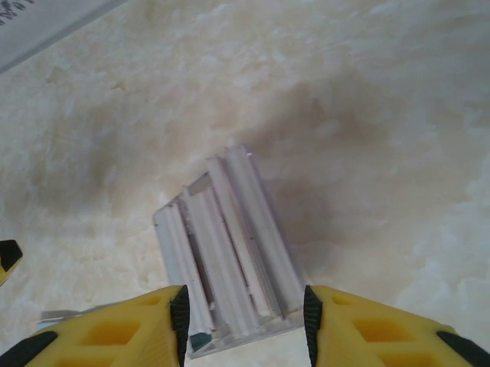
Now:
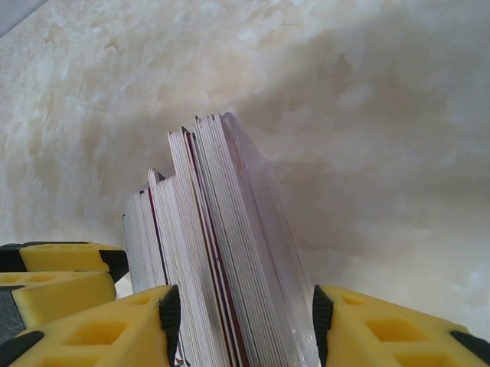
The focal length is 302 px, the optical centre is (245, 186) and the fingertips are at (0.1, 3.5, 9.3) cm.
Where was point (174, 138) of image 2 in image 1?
[211, 163]
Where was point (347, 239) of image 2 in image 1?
[329, 232]
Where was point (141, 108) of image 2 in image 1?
[149, 140]
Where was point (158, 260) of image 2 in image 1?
[189, 256]
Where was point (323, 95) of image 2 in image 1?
[303, 128]
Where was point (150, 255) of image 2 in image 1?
[182, 253]
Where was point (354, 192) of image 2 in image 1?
[331, 197]
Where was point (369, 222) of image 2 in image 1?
[343, 217]
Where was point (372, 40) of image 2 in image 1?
[336, 89]
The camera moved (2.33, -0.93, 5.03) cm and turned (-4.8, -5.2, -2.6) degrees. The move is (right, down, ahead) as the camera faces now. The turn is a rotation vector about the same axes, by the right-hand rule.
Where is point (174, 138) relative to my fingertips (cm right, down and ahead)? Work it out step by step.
Match in image 1: (211, 163)
Lens distortion: small
Without the rotation = (211, 163) rotated by (4.8, 5.2, 2.6) degrees = (240, 137)
Parallax in x = 240 - 174 = 66 px
Pixels from centre = 240 - 245 = -5 px
Depth = (focal length × move right - pixels from centre × move ahead) / parallax = (302 × 2.33 - (-5) × 5.03) / 66 = (703.66 - (-25.15)) / 66 = 728.81 / 66 = 11.0 cm
Right of the camera = (x - centre x) × depth / focal length = (174 - 245) × 11.0 / 302 = -2.6 cm
Down from the camera = (y - centre y) × depth / focal length = (138 - 186) × 11.0 / 302 = -1.7 cm
From the fingertips = (right, down, depth) - fingertips = (-2.6, -1.7, 11.0) - (0.1, 3.5, 9.3) = (-2.7, -5.2, 1.7) cm
If I closed now, would that point be between the fingertips? no
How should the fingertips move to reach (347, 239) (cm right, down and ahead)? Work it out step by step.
Match in image 1: (329, 232)
Lens distortion: small
Without the rotation = (329, 232) rotated by (4.8, 5.2, 2.6) degrees = (357, 212)
Parallax in y = 212 - 239 = -27 px
Pixels from centre = 212 - 186 = 26 px
Depth = (focal length × move down - pixels from centre × move ahead) / parallax = (302 × (-0.93) - 26 × 5.03) / (-27) = (-280.86 - 130.78) / (-27) = -411.64 / (-27) = 15.2 cm
Right of the camera = (x - centre x) × depth / focal length = (347 - 245) × 15.2 / 302 = 5.1 cm
Down from the camera = (y - centre y) × depth / focal length = (239 - 186) × 15.2 / 302 = 2.7 cm
From the fingertips = (right, down, depth) - fingertips = (5.1, 2.7, 15.2) - (0.1, 3.5, 9.3) = (5.0, -0.8, 5.9) cm
If I closed now, would that point be between the fingertips? no
